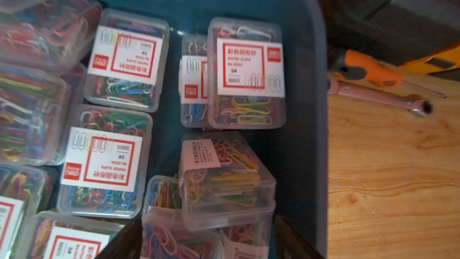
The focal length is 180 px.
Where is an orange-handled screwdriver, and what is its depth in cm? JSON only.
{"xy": [351, 64], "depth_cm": 16.7}
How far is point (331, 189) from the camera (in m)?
0.18
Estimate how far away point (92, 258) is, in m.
0.12
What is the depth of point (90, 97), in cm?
13.2
